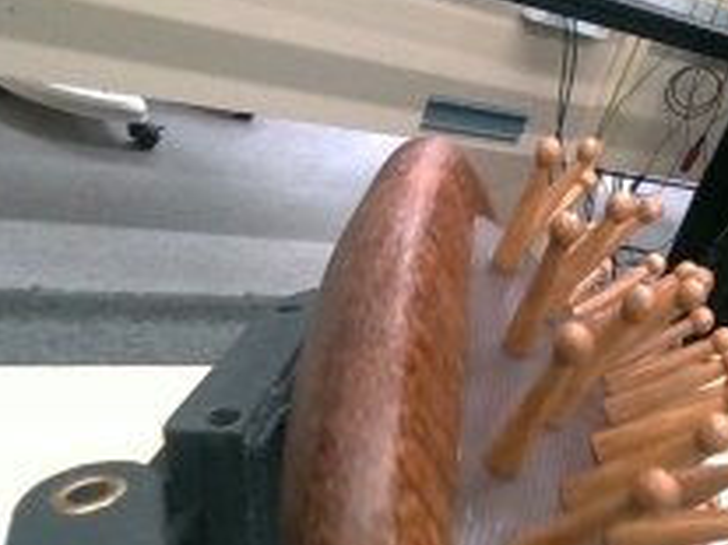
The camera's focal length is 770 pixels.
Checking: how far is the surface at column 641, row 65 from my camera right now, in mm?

1454 mm.

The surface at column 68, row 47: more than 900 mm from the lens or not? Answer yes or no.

Yes.

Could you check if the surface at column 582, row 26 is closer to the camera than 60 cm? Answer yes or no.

No.

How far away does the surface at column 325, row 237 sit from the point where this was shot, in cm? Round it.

172 cm.

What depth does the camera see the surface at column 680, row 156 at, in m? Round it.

1.61 m.

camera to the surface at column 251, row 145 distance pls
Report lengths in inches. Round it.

78 in.

